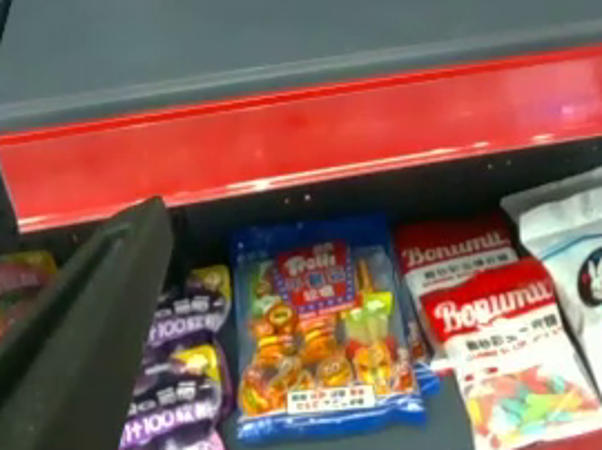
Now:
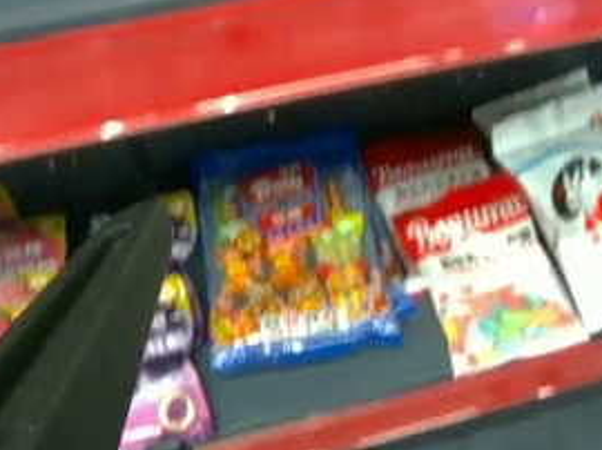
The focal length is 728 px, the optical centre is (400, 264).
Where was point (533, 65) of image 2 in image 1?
[559, 157]
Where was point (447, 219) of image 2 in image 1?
[473, 301]
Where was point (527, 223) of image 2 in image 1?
[552, 309]
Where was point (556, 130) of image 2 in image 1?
[582, 220]
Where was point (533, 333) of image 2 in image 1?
[557, 417]
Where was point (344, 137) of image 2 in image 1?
[377, 219]
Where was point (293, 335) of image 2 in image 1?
[319, 408]
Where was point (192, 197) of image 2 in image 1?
[229, 270]
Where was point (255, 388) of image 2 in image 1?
out of view
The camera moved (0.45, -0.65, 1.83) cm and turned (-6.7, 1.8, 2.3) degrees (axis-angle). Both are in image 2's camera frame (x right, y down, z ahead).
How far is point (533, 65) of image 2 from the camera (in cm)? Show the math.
In image 1: (559, 157)
Lens distortion: small
Without the rotation = (559, 157) rotated by (6.7, -1.8, -2.3) degrees = (533, 63)
Disparity in y = 63 − 65 = -2 px, too small to triangulate
Depth by eye ≈ 76.7 cm
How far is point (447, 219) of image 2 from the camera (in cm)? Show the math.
In image 1: (473, 301)
Lens distortion: small
Without the rotation = (473, 301) rotated by (6.7, -1.8, -2.3) degrees = (450, 213)
Disparity in y = 213 − 219 = -6 px, too small to triangulate
Depth by eye ≈ 65.8 cm
